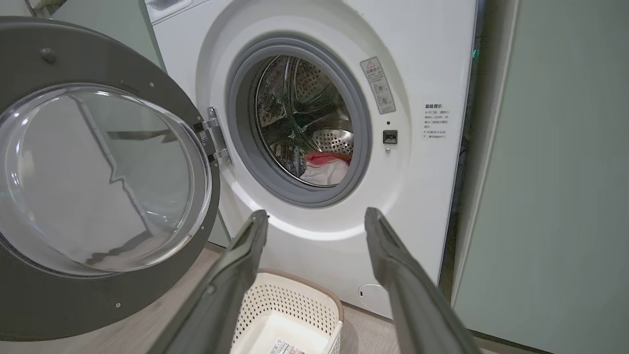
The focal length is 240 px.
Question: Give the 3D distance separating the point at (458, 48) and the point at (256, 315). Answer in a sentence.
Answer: Taking depth into account, the point at (458, 48) and the point at (256, 315) are 71.0cm apart.

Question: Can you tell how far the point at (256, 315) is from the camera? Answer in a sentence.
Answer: In this image, the depth of the point at (256, 315) is roughly 63.5cm.

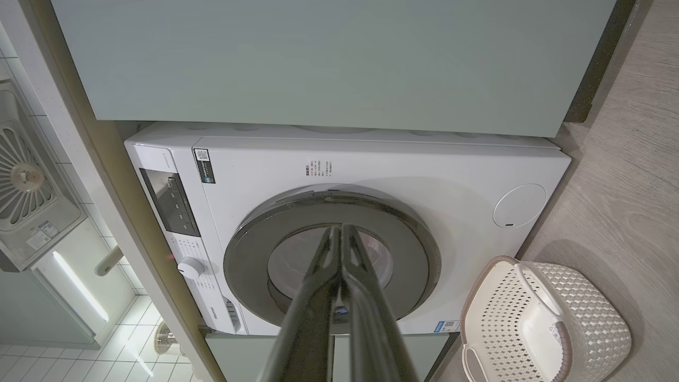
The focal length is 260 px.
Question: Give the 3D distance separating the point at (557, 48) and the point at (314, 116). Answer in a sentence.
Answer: Taking depth into account, the point at (557, 48) and the point at (314, 116) are 38.5cm apart.

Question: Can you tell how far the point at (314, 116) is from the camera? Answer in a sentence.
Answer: In this image, the depth of the point at (314, 116) is roughly 41.4cm.

